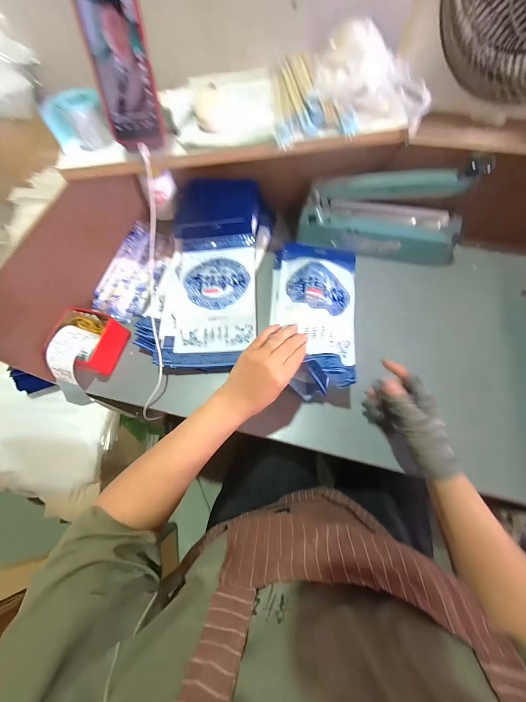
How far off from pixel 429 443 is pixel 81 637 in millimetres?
381

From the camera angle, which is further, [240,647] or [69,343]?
[69,343]

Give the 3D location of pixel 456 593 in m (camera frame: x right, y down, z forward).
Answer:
(0.166, 0.209, 0.235)

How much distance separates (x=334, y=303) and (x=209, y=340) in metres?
0.232

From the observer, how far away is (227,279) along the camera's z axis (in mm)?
533

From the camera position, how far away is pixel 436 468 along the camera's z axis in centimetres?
34.4

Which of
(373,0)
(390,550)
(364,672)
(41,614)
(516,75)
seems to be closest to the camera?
(364,672)

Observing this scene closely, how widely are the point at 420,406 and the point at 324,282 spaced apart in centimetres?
26.0

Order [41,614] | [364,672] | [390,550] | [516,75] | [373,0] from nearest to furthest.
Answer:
[364,672], [41,614], [390,550], [516,75], [373,0]

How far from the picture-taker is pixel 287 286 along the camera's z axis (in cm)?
49.2

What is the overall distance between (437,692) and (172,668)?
16.4 cm

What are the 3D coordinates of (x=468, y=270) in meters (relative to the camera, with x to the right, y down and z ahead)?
(0.416, -0.163, 0.555)

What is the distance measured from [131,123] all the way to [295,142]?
247mm

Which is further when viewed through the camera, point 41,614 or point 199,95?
point 199,95

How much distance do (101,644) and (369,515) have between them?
411mm

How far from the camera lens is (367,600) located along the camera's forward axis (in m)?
0.215

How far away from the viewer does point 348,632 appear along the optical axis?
191mm

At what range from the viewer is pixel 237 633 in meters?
0.187

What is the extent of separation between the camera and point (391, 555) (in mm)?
257

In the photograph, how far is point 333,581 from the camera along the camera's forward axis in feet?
0.729

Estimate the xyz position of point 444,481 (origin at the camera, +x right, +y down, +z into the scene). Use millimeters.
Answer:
(227, 163, 342)

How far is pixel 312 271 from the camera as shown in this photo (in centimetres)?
49.7

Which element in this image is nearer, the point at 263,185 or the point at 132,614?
the point at 132,614
